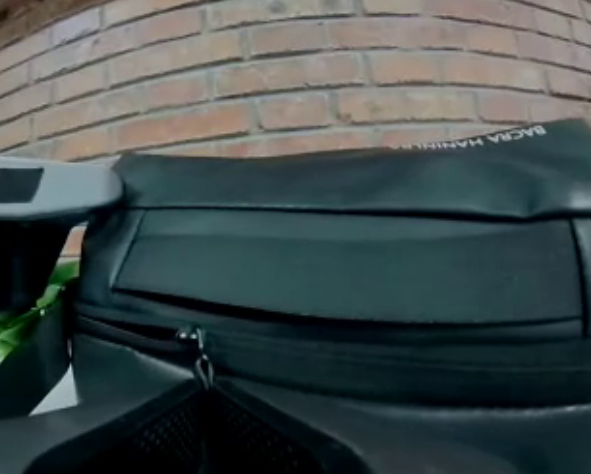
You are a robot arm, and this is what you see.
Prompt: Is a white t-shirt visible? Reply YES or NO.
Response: NO.

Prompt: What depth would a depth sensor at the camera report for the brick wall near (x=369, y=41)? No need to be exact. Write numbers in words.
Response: Forty-one centimetres.

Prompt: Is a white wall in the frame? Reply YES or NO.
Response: NO.

